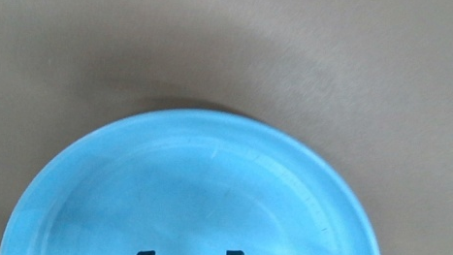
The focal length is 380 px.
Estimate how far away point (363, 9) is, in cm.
18.8
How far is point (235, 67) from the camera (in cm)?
19.4
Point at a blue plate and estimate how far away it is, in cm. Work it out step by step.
Location: (185, 184)
Opposite edges: (13, 212), (368, 221)
Span in pixels = sqrt((368 - 13)^2 + (221 - 212)^2) = 355 px
Physical span: about 17.7 cm
Distance from the camera = focal length * physical span / span in pixels = 380 * 17.7 / 355 = 18.9 cm
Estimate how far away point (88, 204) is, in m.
0.20
